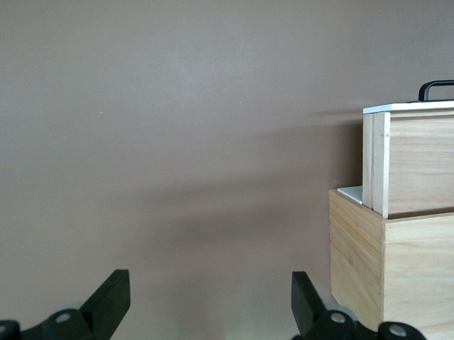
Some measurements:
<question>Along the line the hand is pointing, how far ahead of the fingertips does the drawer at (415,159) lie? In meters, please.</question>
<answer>Around 0.288 m forward.</answer>
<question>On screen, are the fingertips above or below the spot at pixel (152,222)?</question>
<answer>In the image, the fingertips are below the spot at pixel (152,222).</answer>
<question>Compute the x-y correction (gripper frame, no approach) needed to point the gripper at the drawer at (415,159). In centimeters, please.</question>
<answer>Move 31.4 cm to the right and 5.9 cm up.</answer>
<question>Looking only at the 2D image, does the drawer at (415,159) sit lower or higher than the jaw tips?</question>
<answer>In the 2D image, the drawer at (415,159) appears higher than the jaw tips.</answer>
